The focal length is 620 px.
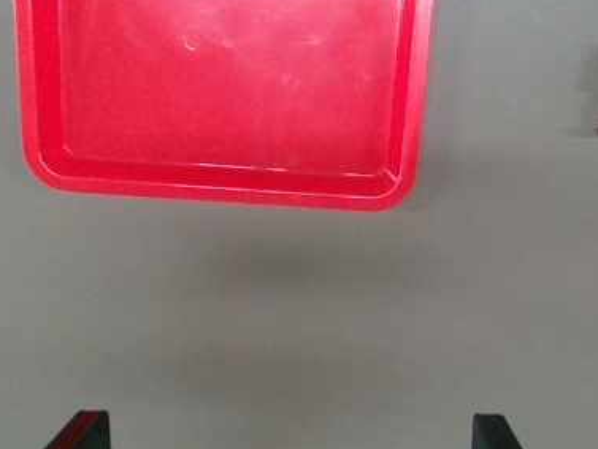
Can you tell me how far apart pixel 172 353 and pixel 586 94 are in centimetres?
45.0

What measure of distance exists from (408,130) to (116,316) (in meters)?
0.324

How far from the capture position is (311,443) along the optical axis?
63.1 centimetres

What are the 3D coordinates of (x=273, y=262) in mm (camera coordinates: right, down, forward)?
(-23, 35, 574)

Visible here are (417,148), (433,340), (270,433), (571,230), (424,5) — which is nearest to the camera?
(424,5)

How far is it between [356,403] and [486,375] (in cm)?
13.1

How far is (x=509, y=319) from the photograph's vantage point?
1.910 ft

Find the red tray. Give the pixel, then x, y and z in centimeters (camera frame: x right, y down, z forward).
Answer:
[224, 29], at (-6.2, -16.4, 51.1)

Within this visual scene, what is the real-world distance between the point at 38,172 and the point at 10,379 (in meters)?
0.225

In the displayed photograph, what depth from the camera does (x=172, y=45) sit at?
517 mm

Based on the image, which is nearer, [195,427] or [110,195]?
[110,195]

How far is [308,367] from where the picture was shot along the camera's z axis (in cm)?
60.5

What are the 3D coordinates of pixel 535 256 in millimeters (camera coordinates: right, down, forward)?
(220, 29, 563)

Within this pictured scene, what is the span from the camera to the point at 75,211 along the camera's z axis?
22.33 inches

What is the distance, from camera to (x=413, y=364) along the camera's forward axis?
60.0cm

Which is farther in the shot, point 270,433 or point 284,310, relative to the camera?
point 270,433

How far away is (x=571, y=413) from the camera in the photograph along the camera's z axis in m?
0.609

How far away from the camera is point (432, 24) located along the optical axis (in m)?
0.505
